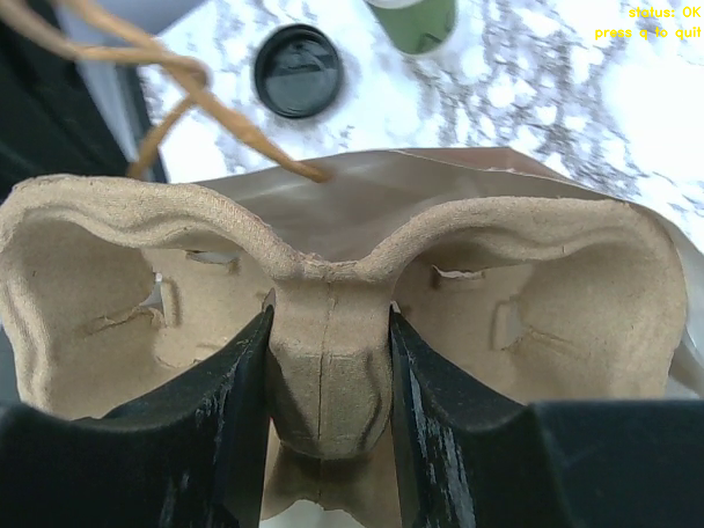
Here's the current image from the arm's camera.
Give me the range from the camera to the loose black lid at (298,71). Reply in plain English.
Somewhere near 465 mm.
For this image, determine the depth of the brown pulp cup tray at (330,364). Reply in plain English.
I'd estimate 114 mm.
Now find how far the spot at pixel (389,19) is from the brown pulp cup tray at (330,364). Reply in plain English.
Just about 344 mm.
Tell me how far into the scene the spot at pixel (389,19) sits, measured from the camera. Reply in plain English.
Around 370 mm.
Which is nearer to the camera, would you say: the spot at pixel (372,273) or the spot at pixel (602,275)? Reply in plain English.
The nearer one is the spot at pixel (372,273).
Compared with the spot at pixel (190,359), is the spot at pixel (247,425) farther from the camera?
No.
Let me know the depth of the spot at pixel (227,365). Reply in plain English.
About 98 mm from the camera.
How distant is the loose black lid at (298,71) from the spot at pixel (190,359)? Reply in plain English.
Just about 377 mm.
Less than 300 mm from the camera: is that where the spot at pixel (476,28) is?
No.
